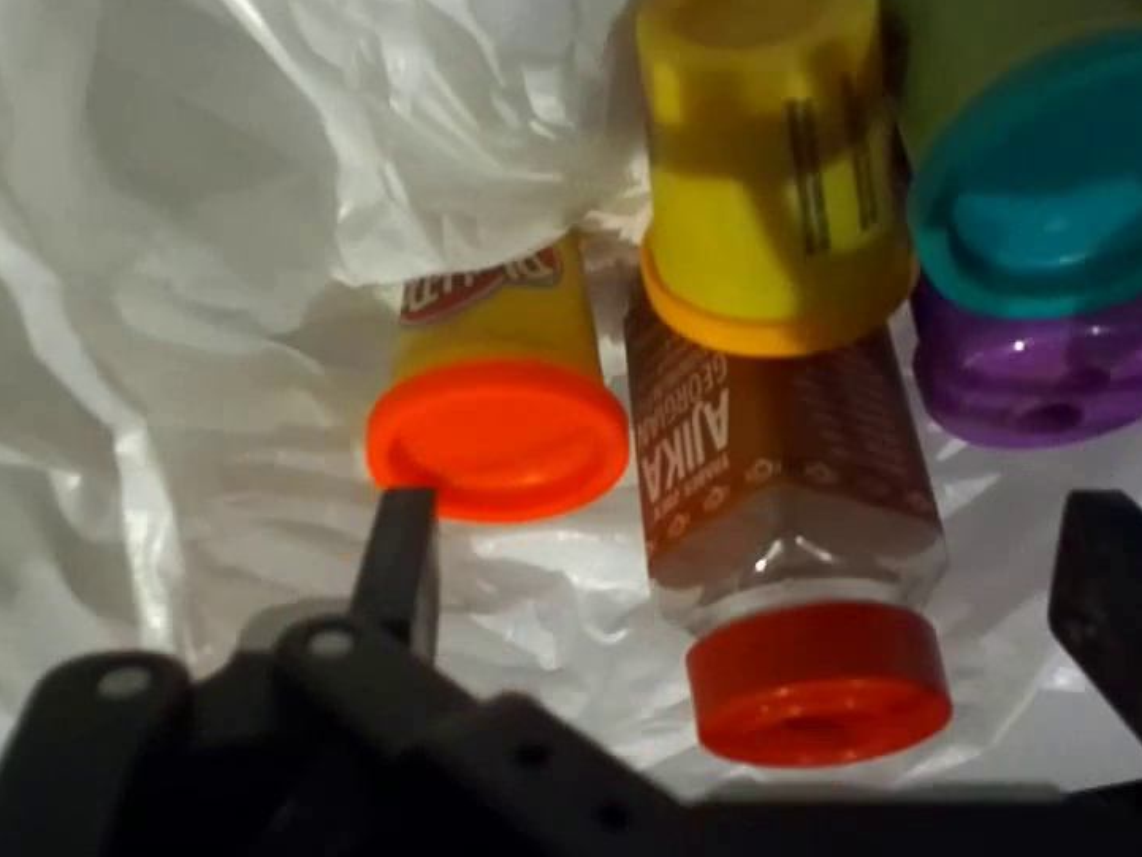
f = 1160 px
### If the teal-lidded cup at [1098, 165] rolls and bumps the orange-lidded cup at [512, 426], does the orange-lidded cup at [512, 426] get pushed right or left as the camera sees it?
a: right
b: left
b

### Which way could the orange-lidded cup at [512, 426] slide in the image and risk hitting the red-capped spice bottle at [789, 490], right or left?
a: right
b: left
a

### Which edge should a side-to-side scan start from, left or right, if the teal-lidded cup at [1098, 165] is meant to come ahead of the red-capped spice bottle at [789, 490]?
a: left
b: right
b

